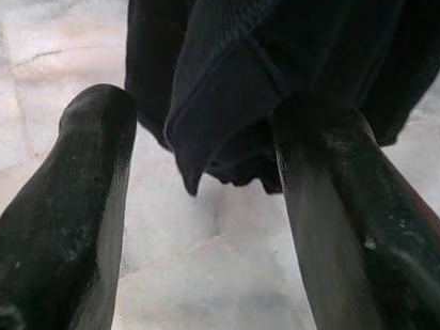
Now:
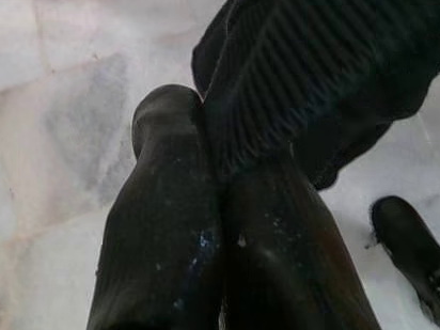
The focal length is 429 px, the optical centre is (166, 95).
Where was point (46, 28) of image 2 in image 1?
[28, 112]
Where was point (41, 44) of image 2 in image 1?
[23, 128]
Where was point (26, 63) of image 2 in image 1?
[9, 148]
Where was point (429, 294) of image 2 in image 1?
out of view
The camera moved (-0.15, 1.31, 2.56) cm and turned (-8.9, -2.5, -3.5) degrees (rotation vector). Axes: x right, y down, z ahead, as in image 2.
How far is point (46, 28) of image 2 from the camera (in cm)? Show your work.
Same point in image 1: (28, 112)
Lens distortion: small
Corrected for the turn = (28, 112) rotated by (8.9, 2.5, 3.5) degrees = (49, 37)
Shift in y = 37 - 28 = 9 px, too small to triangulate
Depth ~ 73.5 cm
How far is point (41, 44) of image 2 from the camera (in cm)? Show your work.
Same point in image 1: (23, 128)
Lens distortion: small
Corrected for the turn = (23, 128) rotated by (8.9, 2.5, 3.5) degrees = (44, 53)
Shift in y = 53 - 44 = 9 px, too small to triangulate
Depth ~ 72.6 cm
